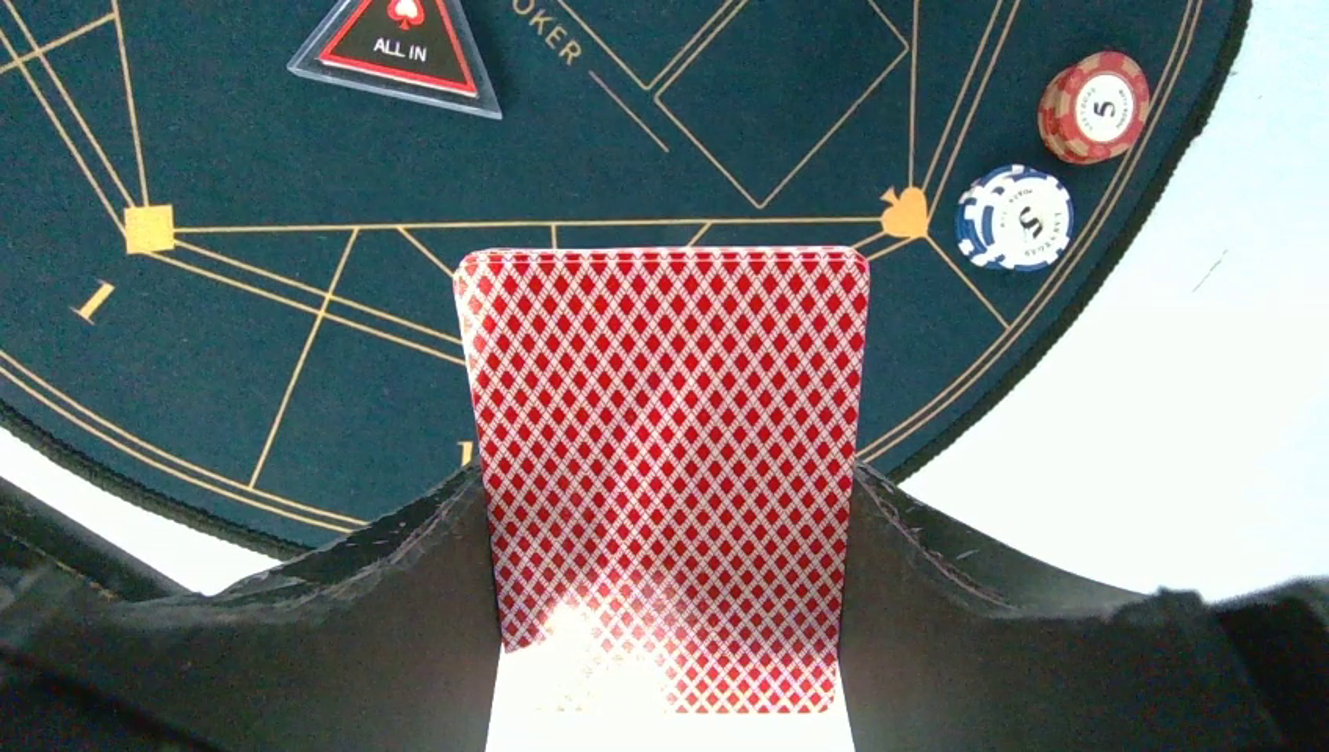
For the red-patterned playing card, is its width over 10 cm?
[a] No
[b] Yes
[a] No
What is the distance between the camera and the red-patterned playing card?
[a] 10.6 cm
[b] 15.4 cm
[a] 10.6 cm
